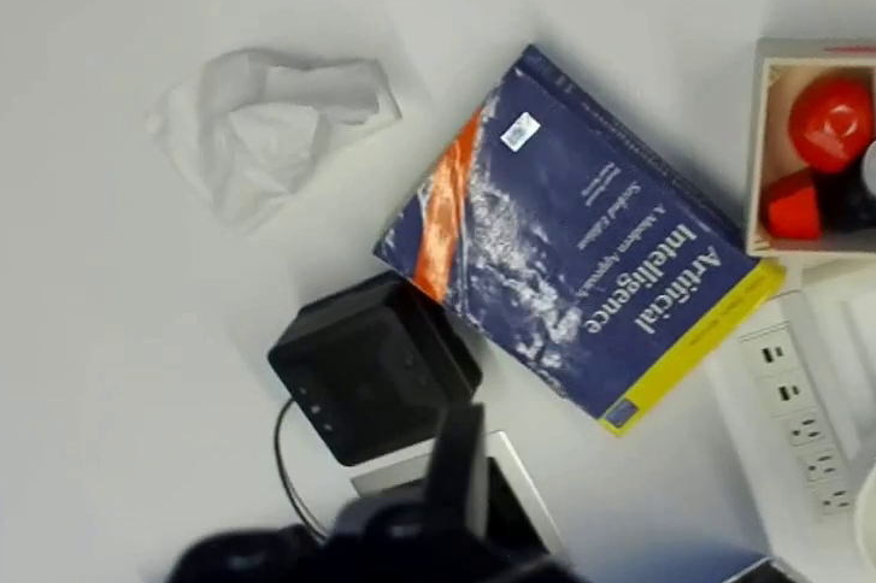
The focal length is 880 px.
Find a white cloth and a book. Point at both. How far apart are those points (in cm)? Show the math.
White cloth: at (251, 121), depth ≈ 66.0 cm
Book: at (556, 235), depth ≈ 66.1 cm
Offset across the image ≈ 24.3 cm
Depth offset = 66.1 − 66.0 = 0.1 cm
Straight-line distance = √(offset across the image² + depth offset²) = √(24.3² + 0.1²) = 24.3 cm
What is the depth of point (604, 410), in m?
0.729
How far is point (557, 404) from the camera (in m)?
0.784
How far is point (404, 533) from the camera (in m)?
0.113
